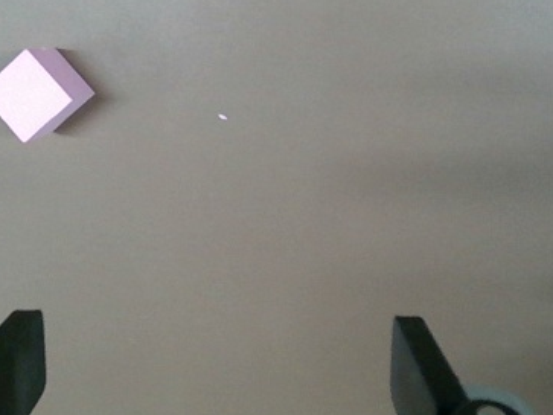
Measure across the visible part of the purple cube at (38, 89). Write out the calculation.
Actual span ≈ 7.5 cm
Endpoints: (5, 120), (67, 64)
Span in pixels = √((67 - 5)² + (120 - 64)²) = 84 px
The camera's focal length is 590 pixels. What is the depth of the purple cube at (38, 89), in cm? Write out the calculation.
Depth = focal length × actual span / span in pixels = 590 × 7.5 / 84 = 52.7 cm
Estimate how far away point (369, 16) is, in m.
0.545
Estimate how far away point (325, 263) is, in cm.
58.3
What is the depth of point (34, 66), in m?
0.510
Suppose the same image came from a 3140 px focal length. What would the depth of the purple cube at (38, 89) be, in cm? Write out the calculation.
Depth = focal length × actual span / span in pixels = 3140 × 7.5 / 84 = 280.4 cm
